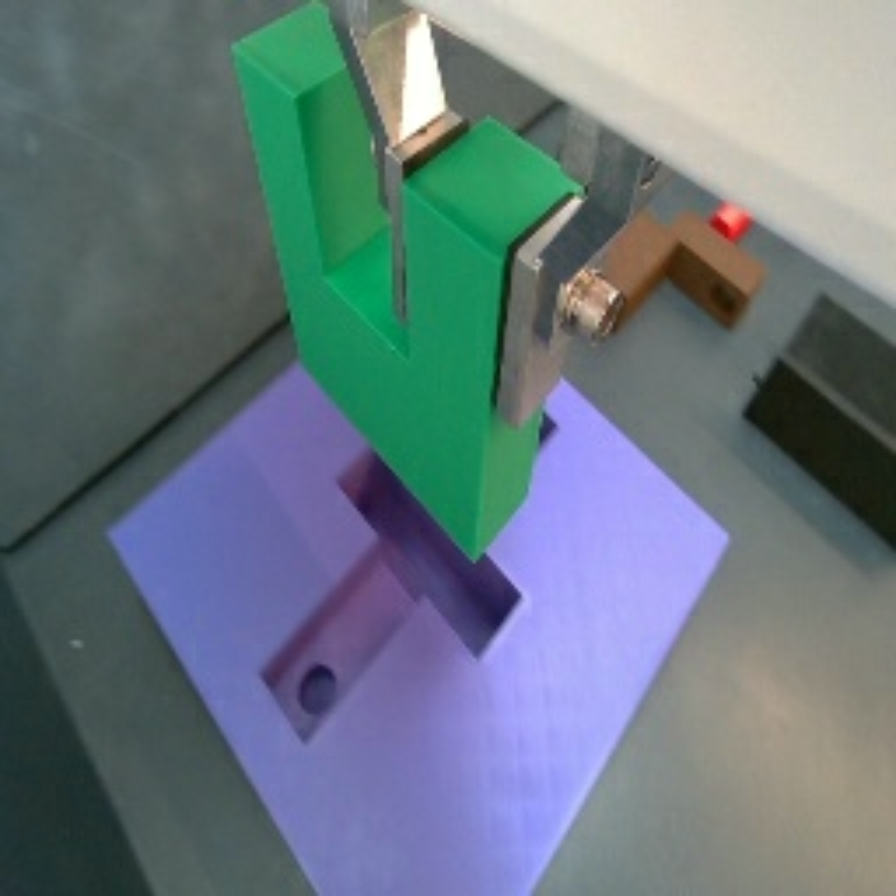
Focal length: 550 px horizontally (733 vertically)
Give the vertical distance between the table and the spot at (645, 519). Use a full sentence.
The spot at (645, 519) is 0.054 metres above the table.
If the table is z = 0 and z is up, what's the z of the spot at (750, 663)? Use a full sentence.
Measured up from the table, the spot at (750, 663) is at 0.000 metres.
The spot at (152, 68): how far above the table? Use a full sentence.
Relative to the table, the height of the spot at (152, 68) is 0.115 metres.
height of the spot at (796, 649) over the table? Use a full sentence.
Measured up from the table, the spot at (796, 649) is at 0.000 metres.
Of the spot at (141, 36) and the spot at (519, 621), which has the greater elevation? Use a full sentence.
The one that's higher is the spot at (141, 36).
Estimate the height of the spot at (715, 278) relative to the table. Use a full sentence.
Measured up from the table, the spot at (715, 278) is at 0.026 metres.
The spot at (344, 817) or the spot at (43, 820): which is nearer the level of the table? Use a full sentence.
Of the spot at (344, 817) and the spot at (43, 820), the spot at (43, 820) is lower.
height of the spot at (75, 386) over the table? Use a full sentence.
Relative to the table, the height of the spot at (75, 386) is 0.038 metres.
